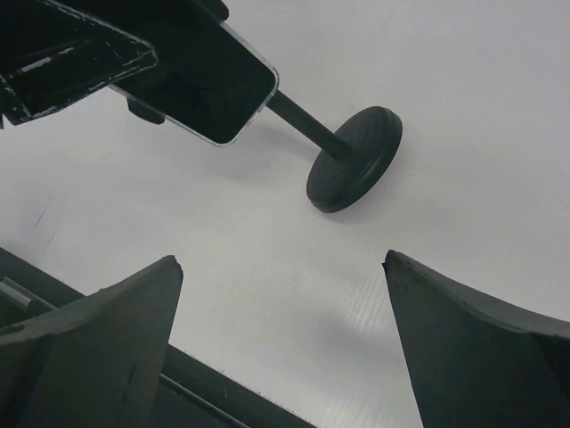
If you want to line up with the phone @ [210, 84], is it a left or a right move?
Left, that's it.
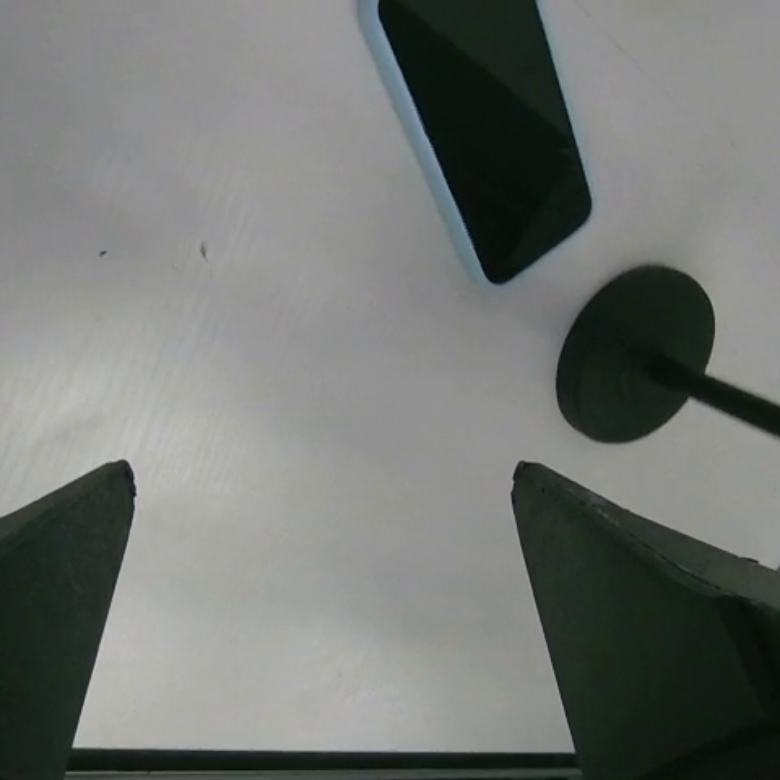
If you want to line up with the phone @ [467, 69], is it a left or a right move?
Right, that's it.
